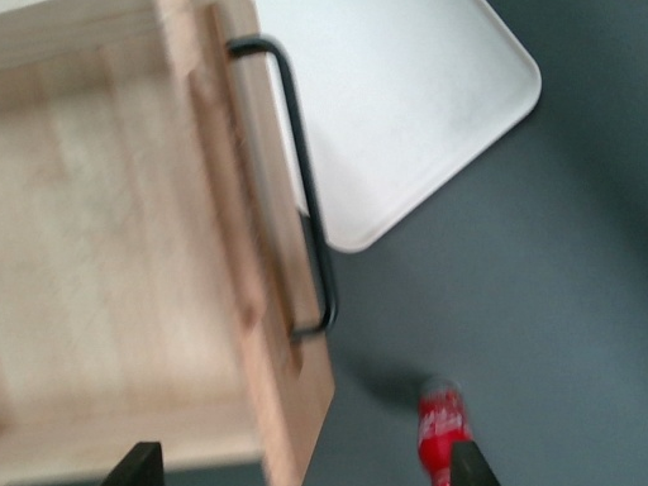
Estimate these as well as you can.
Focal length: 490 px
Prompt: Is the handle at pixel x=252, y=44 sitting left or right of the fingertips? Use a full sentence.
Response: To grasp the handle at pixel x=252, y=44, the jaws have to slide left.

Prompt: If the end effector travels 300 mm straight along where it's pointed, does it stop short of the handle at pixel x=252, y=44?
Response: no

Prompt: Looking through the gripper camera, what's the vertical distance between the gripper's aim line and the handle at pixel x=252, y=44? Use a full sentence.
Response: For the arm to point straight at the handle at pixel x=252, y=44, its up/down shift in the gripper's own frame is 159 mm up.

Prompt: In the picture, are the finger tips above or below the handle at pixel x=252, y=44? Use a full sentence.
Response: In the picture, the finger tips are below the handle at pixel x=252, y=44.

